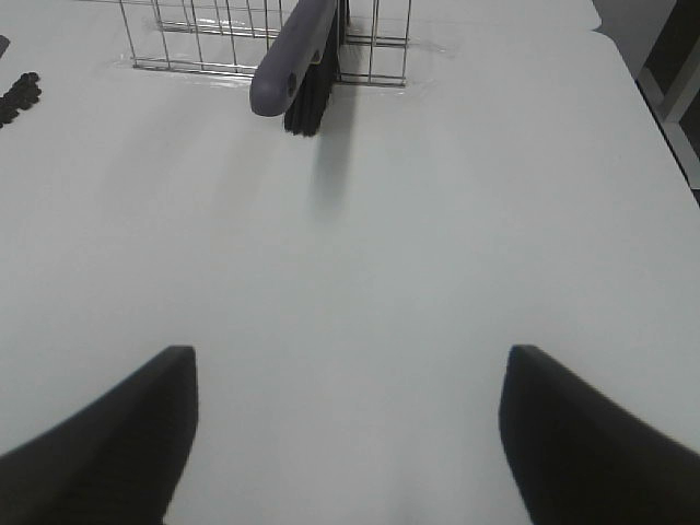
Q1. Is the brush seen at column 295, row 77 inside 0.2m of the manipulator's finger tips?
A1. no

